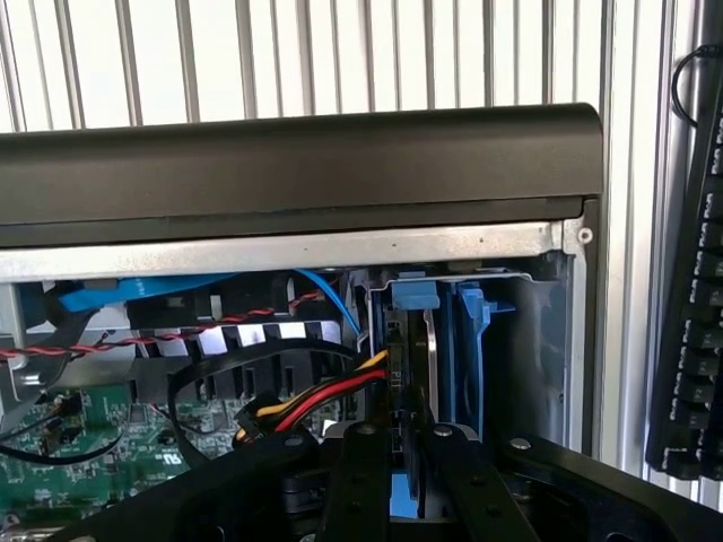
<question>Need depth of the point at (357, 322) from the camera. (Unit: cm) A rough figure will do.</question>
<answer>About 22 centimetres.</answer>
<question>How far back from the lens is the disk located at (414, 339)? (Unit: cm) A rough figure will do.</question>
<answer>About 17 centimetres.</answer>
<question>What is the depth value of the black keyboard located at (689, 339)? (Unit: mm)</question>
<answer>About 301 millimetres.</answer>
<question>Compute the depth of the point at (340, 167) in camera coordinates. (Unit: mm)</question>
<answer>About 139 millimetres.</answer>
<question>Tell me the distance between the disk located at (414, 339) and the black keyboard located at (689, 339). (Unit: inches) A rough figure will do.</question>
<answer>About 10 inches.</answer>
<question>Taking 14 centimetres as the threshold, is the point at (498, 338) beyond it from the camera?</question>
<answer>Yes.</answer>
